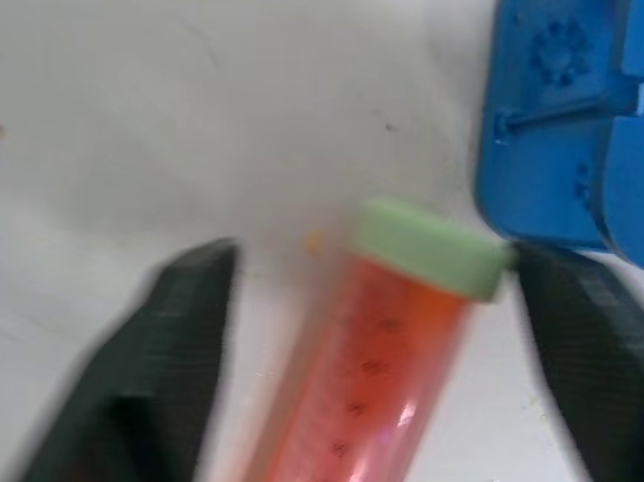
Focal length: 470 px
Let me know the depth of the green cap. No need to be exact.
about 4 in
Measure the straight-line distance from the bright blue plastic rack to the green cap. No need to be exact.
about 2 in
